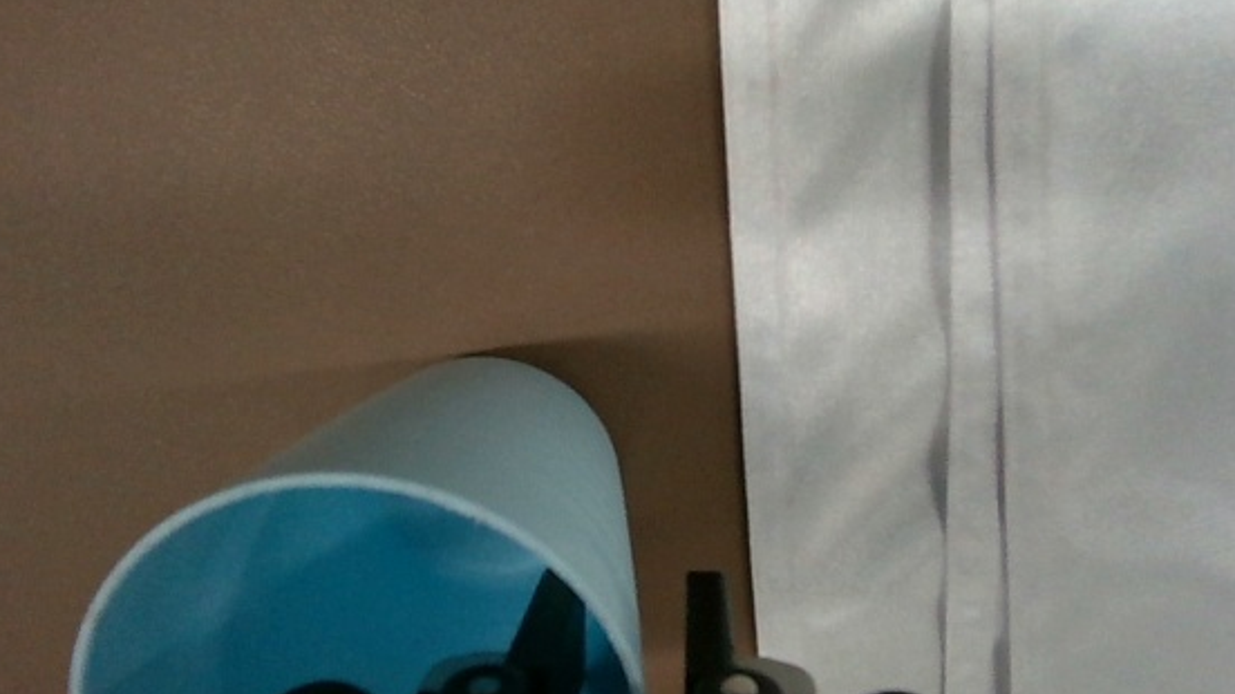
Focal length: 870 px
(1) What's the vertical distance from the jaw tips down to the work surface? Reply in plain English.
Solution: I'd estimate 1.4in.
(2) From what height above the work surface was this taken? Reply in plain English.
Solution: It's 7.1in up.
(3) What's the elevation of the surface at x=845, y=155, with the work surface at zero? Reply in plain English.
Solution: It's 0.0in up.
